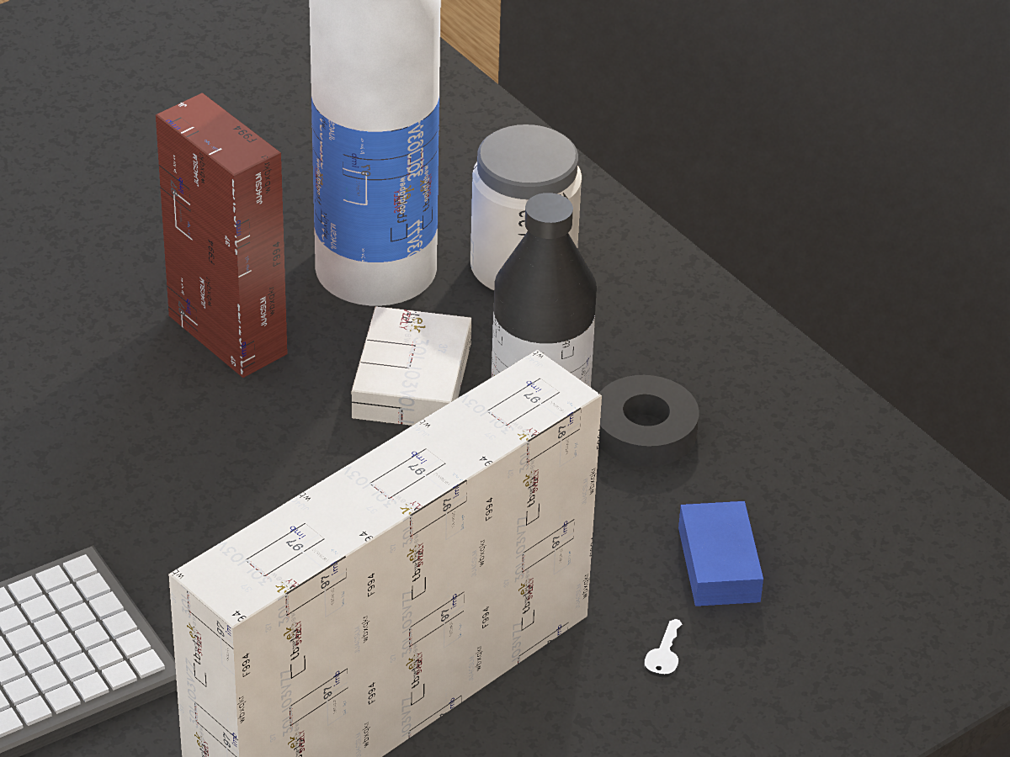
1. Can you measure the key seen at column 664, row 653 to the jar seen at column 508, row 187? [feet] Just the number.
1.2
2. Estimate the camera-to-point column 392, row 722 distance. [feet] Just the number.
5.7
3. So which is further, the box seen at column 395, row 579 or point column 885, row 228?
point column 885, row 228
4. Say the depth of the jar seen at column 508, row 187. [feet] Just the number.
6.6
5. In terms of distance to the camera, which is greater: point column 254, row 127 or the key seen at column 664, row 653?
point column 254, row 127
